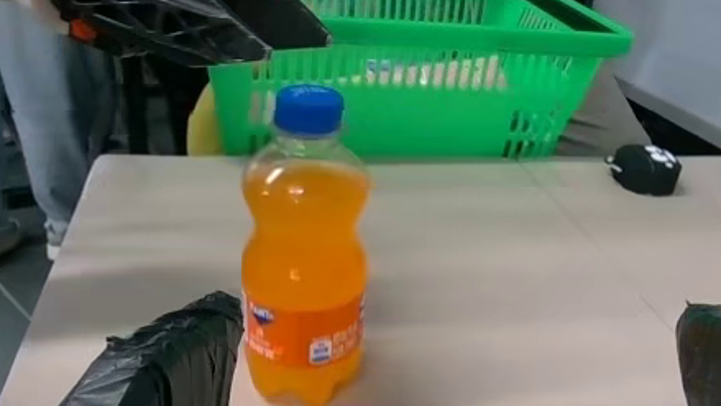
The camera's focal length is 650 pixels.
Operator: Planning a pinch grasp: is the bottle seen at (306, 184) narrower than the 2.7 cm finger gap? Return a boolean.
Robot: false
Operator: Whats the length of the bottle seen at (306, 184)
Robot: Best guess, 15.3 cm.
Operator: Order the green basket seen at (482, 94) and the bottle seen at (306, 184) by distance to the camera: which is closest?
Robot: The closer one is the bottle.
